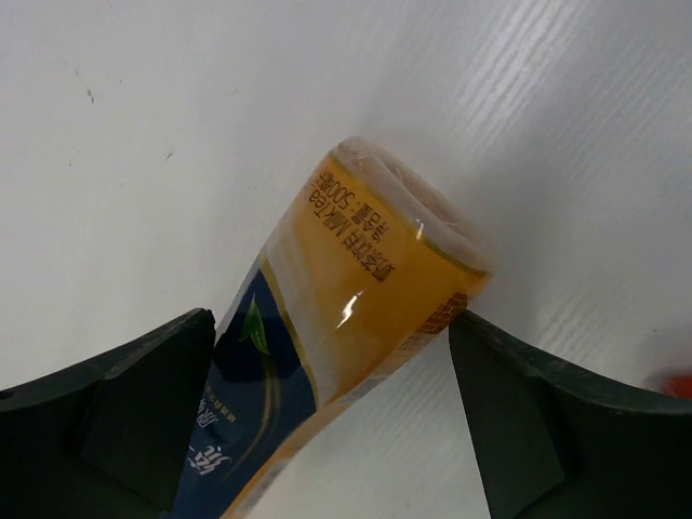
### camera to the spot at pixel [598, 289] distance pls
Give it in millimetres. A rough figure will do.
150

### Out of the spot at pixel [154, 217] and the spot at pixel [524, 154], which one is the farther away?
spot at pixel [154, 217]

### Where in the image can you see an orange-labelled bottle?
[368, 281]

